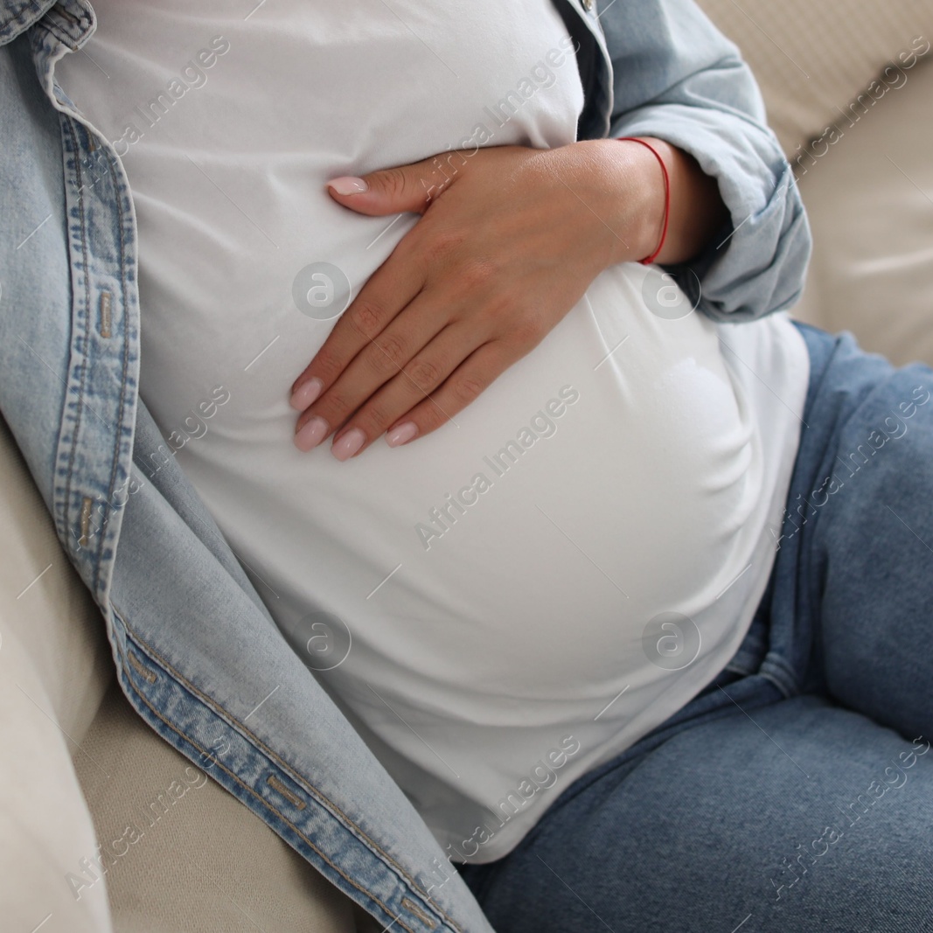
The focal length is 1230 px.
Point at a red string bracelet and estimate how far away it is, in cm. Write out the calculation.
Pixel: (666, 198)
Edges: (650, 142), (651, 263)
Apparent size = sqrt((651 - 650)^2 + (263 - 142)^2) = 121 px
True size: about 5.3 cm
Depth = focal length * true size / apparent size = 1230 * 5.3 / 121 = 53.9 cm
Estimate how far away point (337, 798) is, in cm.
45.2
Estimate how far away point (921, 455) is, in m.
0.552
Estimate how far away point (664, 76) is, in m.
0.583
